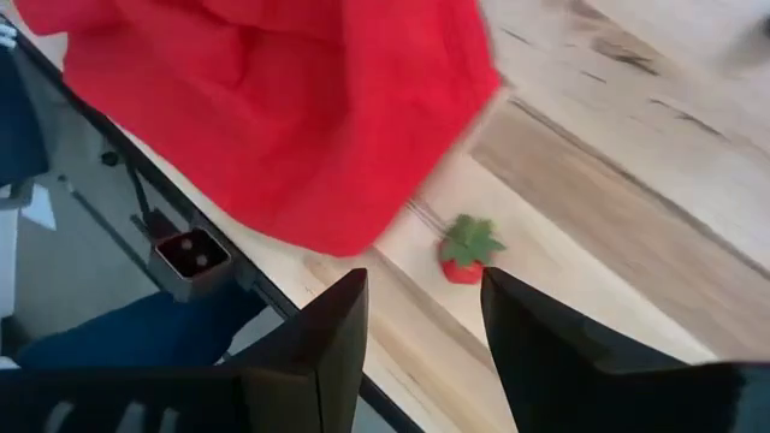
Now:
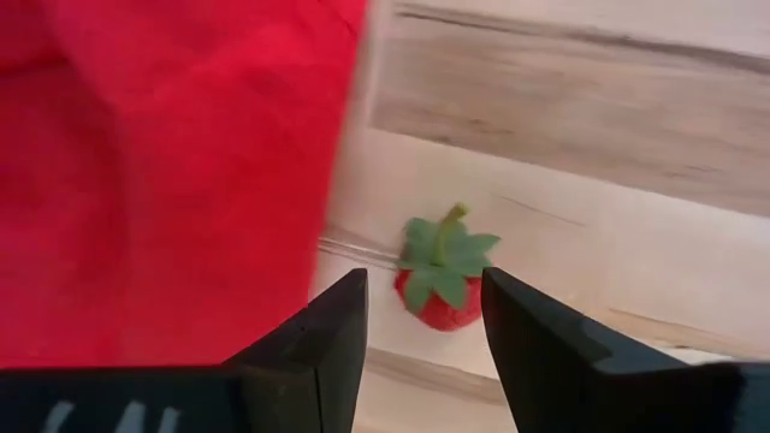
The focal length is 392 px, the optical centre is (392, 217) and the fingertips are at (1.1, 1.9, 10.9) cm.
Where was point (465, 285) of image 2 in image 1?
[473, 263]
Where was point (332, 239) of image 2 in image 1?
[415, 203]
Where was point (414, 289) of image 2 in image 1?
[445, 251]
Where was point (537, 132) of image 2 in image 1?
[559, 202]
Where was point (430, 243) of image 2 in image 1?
[464, 231]
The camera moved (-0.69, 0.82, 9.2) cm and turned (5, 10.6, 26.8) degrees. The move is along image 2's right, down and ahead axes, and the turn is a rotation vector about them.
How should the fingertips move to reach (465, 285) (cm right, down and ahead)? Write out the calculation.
Match in image 1: (473, 263)
Lens distortion: small
Corrected for the turn = (473, 263) rotated by (-5, -10.6, -26.8) degrees = (422, 271)
Disparity in x = 422 - 465 = -43 px
Pixels from centre = 422 - 392 = 30 px
Depth = (focal length · move right - pixels from centre · move ahead) / disparity = (392 · (-0.69) - 30 · 9.2) / (-43) = (-270.48 - 276) / (-43) = -546.48 / (-43) = 12.7 cm
Right of the camera = (x - centre x) · depth / focal length = (465 - 392) · 12.7 / 392 = 2.4 cm
Down from the camera = (y - centre y) · depth / focal length = (285 - 217) · 12.7 / 392 = 2.2 cm
From the fingertips = (right, down, depth) - fingertips = (2.4, 2.2, 12.7) - (1.1, 1.9, 10.9) = (1.3, 0.3, 1.8) cm
Would closing now pinch that exact spot? no
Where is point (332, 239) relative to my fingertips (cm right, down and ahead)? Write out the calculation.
Match in image 1: (415, 203)
Lens distortion: small
Corrected for the turn = (415, 203) rotated by (-5, -10.6, -26.8) degrees = (344, 244)
Disparity in x = 344 - 332 = 12 px
Pixels from centre = 344 - 392 = -48 px
Depth = (focal length · move right - pixels from centre · move ahead) / disparity = (392 · (-0.69) - (-48) · 9.2) / 12 = (-270.48 - (-441.6)) / 12 = 171.12 / 12 = 14.3 cm
Right of the camera = (x - centre x) · depth / focal length = (332 - 392) · 14.3 / 392 = -2.2 cm
Down from the camera = (y - centre y) · depth / focal length = (239 - 217) · 14.3 / 392 = 0.8 cm
From the fingertips = (right, down, depth) - fingertips = (-2.2, 0.8, 14.3) - (1.1, 1.9, 10.9) = (-3.3, -1.1, 3.4) cm
Would closing now pinch that exact spot? no
